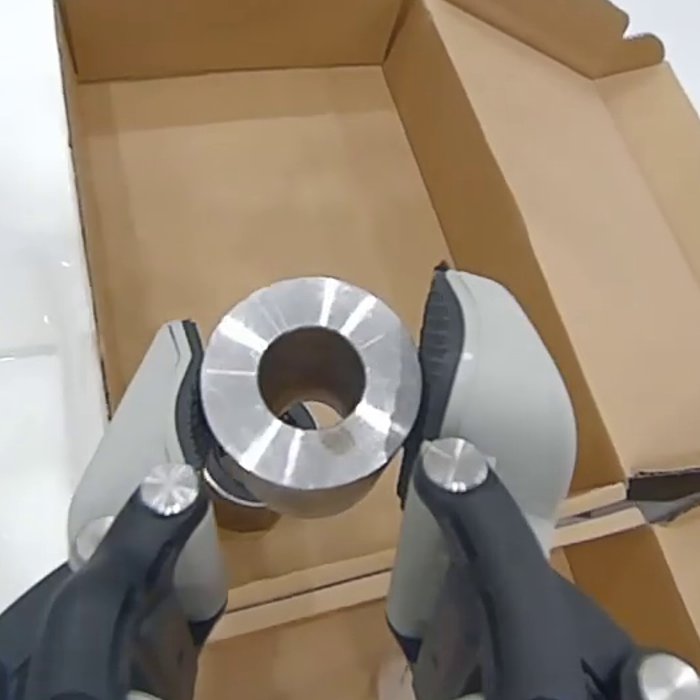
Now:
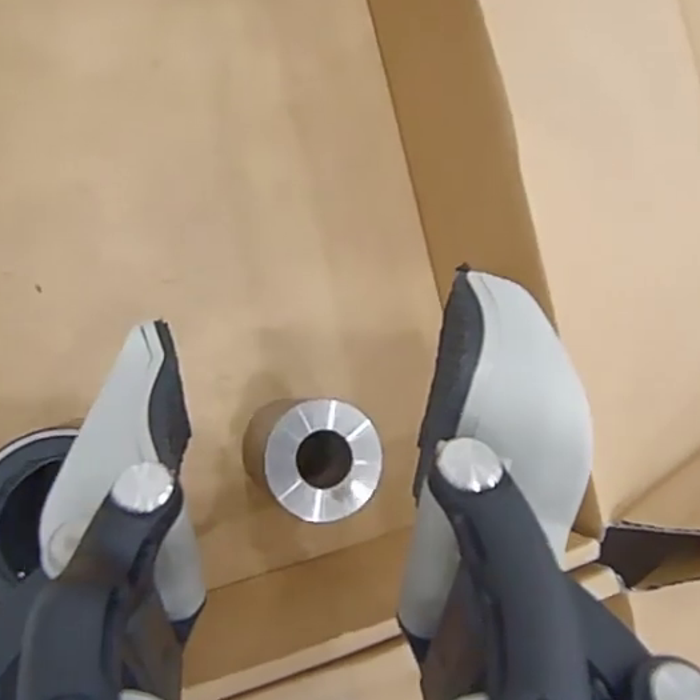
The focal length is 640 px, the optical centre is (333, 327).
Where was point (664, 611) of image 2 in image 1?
[689, 549]
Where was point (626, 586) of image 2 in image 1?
[650, 521]
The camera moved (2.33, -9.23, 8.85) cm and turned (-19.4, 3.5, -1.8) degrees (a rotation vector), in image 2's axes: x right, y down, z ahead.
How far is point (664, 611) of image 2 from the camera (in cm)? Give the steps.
Same point in image 1: (689, 549)
Lens distortion: too large to triangulate
Depth ≈ 21.3 cm
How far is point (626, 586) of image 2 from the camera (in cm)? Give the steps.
Same point in image 1: (650, 521)
Lens distortion: too large to triangulate
Depth ≈ 20.6 cm
